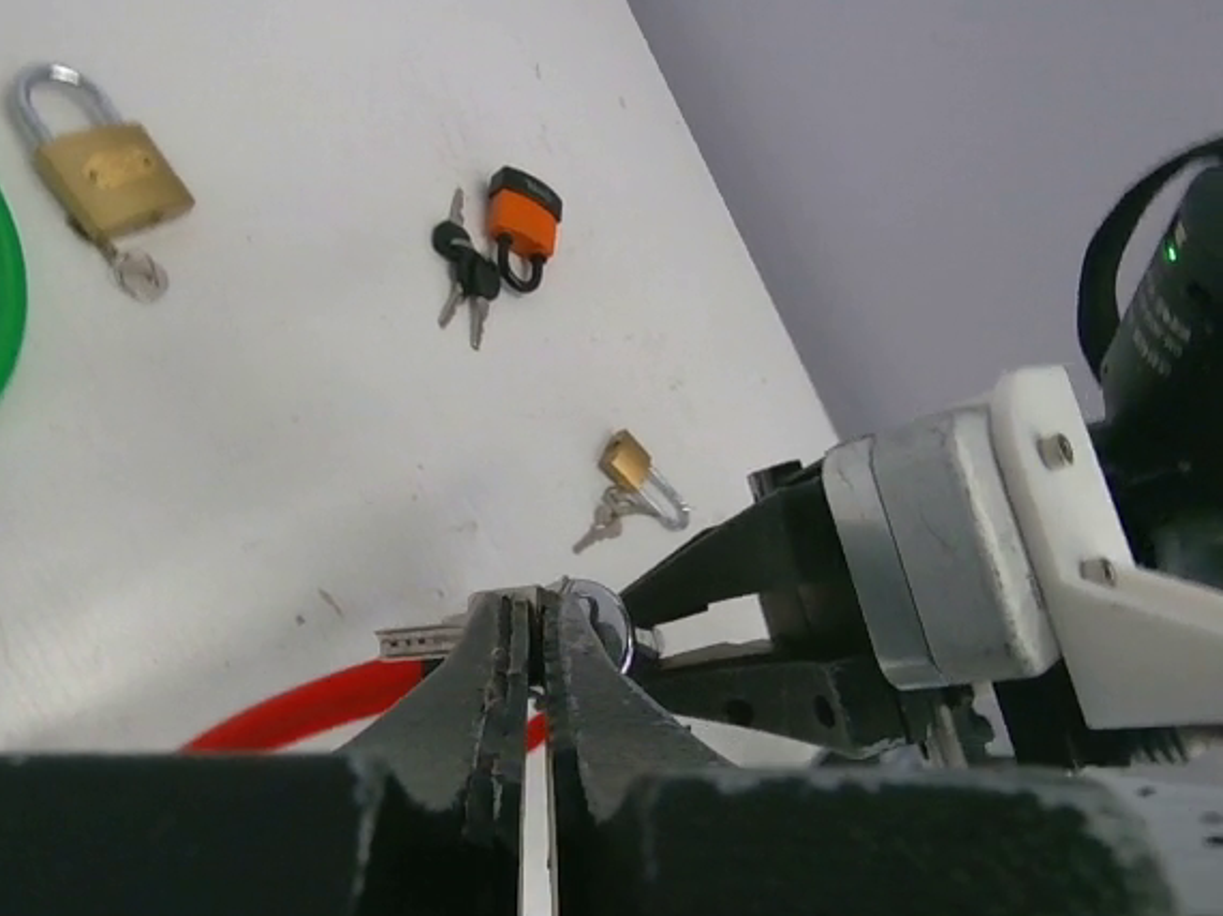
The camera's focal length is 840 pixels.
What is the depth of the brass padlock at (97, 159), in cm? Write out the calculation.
Actual size ≈ 7.6 cm
Edges: (31, 67), (145, 226)
Apparent size = √((145 - 31)² + (226 - 67)²) = 196 px
Depth = focal length · actual size / apparent size = 840 · 7.6 / 196 = 32.6 cm
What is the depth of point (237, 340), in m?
0.370
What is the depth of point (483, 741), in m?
0.082
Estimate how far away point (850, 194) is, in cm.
67.2
